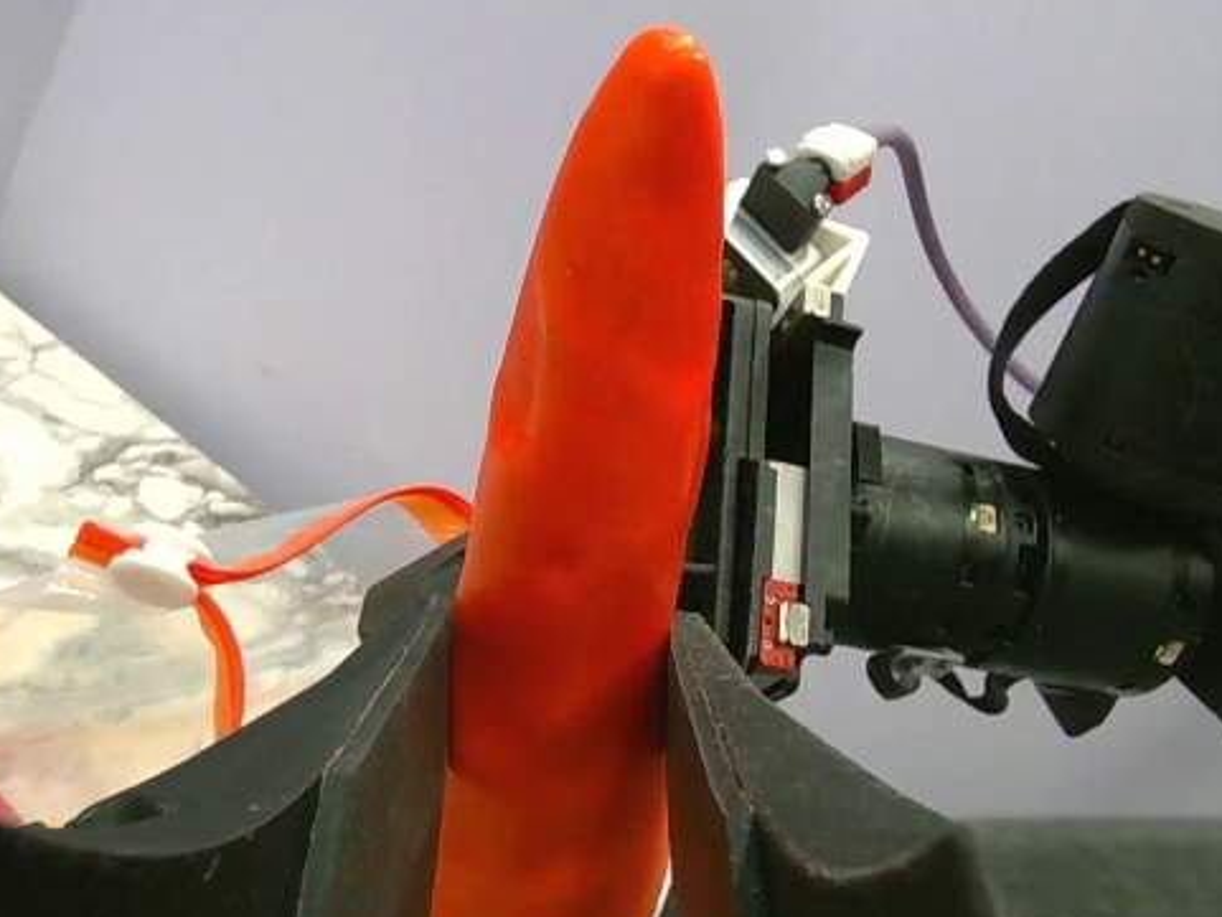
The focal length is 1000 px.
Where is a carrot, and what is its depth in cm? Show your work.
Position in the image: (550, 872)
Edge pixels: (476, 515), (684, 535)
Size in the image = sqrt((684 - 476)**2 + (535 - 515)**2) = 209 px
Physical size ~ 2.7 cm
Depth = focal length * physical size / size in the image = 1000 * 2.7 / 209 = 12.9 cm
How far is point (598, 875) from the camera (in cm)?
13.9
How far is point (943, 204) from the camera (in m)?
0.607
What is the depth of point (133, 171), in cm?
75.3
